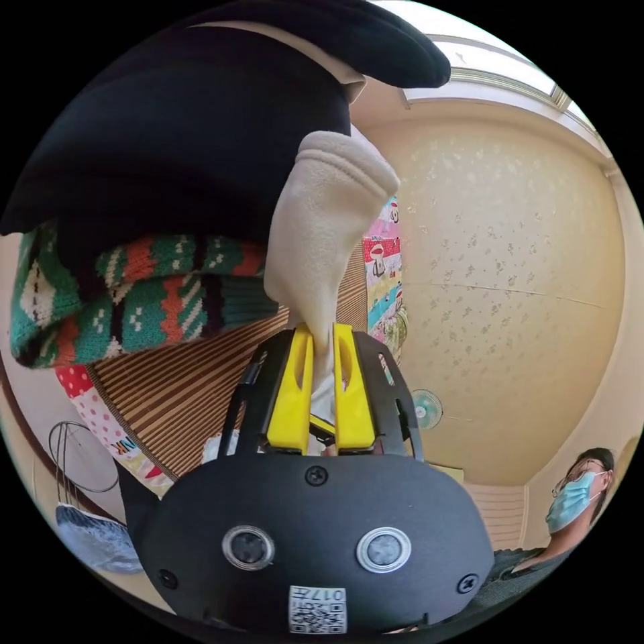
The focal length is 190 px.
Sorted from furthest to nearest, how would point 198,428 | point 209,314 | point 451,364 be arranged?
1. point 451,364
2. point 198,428
3. point 209,314

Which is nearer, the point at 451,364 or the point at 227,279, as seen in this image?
the point at 227,279

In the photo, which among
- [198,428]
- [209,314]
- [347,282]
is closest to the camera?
[209,314]

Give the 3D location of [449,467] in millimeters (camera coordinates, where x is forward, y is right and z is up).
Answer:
(1804, 1703, -1897)

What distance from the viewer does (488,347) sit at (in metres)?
1.249

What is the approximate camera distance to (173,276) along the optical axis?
0.476ft

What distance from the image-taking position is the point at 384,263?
105.0 cm

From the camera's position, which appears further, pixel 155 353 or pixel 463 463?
pixel 463 463

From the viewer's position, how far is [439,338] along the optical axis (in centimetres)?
147.4

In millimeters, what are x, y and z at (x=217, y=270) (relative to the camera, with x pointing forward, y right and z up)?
(169, -108, 58)

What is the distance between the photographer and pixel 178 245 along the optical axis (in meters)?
0.126

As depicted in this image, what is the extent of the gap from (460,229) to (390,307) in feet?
2.730

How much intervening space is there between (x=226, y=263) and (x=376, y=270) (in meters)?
0.860

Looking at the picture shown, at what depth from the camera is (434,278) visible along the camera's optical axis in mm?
1337

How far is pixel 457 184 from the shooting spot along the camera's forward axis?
0.948 meters

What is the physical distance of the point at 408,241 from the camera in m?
1.333

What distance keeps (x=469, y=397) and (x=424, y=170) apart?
2.046 m

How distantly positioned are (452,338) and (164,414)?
71.15 inches

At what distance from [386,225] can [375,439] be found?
4.078ft

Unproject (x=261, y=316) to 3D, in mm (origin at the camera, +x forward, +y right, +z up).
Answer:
(241, -82, 14)

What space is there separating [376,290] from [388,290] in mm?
275

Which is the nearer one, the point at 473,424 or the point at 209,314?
the point at 209,314

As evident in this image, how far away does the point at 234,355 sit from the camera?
0.332 m
